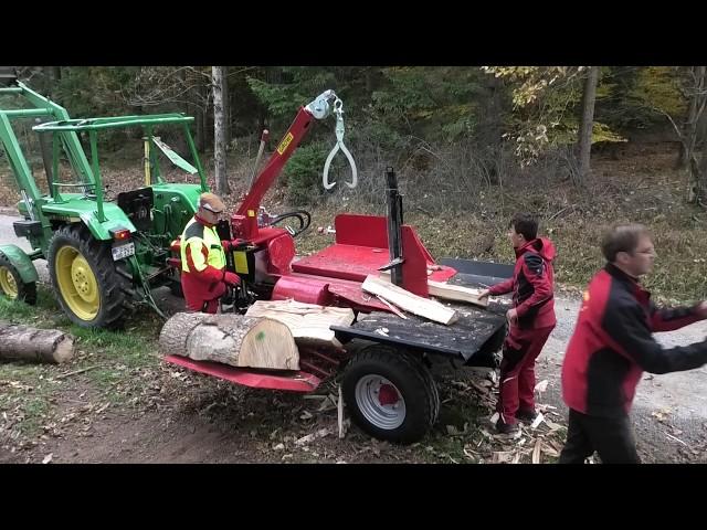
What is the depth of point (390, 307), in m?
4.338
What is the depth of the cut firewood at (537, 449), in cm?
392.2
